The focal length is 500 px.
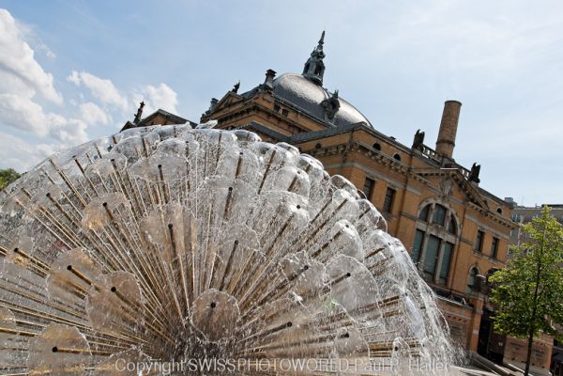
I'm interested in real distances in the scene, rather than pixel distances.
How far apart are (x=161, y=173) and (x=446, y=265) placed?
3153 cm

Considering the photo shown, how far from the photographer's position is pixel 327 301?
5.84m

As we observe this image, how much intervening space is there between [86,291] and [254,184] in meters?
2.70

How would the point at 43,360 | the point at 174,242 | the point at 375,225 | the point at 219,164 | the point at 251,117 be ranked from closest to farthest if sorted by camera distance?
the point at 43,360, the point at 174,242, the point at 219,164, the point at 375,225, the point at 251,117

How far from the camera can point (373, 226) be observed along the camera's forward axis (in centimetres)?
858

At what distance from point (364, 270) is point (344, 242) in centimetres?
60

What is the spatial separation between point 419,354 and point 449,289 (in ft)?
96.9

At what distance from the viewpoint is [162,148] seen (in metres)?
6.86

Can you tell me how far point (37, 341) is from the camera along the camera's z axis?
4980 mm

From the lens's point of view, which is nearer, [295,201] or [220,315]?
[220,315]

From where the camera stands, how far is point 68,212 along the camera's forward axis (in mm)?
6328

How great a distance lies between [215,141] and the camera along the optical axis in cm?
778

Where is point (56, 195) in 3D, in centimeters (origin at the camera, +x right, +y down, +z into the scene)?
(-288, 10, 635)

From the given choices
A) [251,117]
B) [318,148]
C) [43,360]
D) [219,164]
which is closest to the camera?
[43,360]

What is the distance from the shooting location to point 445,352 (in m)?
8.62

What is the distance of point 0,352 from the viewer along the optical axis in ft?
18.4

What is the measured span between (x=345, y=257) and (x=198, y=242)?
6.04 ft

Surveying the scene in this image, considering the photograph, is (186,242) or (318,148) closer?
(186,242)

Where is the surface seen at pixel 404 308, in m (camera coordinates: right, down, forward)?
(1.71, 1.67, 6.86)

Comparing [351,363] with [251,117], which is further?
[251,117]

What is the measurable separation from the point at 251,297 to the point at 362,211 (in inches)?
140

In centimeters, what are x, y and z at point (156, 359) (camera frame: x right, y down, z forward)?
(-133, 182, 527)

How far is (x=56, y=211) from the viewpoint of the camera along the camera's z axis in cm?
632
